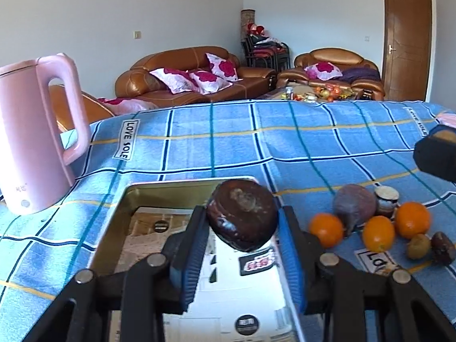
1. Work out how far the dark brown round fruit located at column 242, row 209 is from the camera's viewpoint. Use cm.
Its depth is about 11.2 cm.
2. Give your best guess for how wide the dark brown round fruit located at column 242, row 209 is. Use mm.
Roughly 34 mm.
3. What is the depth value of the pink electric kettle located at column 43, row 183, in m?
Estimated at 0.269 m.
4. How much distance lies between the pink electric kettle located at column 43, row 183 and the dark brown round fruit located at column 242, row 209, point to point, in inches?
Straight line: 13.0 in.
